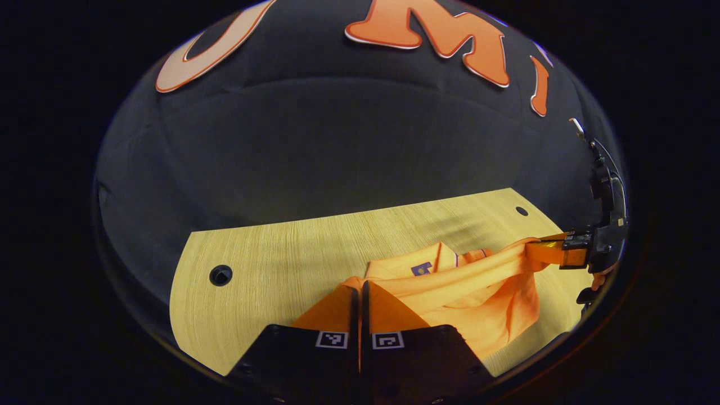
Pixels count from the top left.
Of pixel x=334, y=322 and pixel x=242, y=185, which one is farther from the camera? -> It would be pixel x=242, y=185.
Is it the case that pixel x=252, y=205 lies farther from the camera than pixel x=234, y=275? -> Yes
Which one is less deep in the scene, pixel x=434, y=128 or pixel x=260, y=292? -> Pixel x=260, y=292 is nearer the lens.
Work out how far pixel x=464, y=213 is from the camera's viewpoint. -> Pixel x=464, y=213 sits about 42.0 centimetres away.
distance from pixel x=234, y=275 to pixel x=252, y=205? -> About 16.8 centimetres, straight-line.
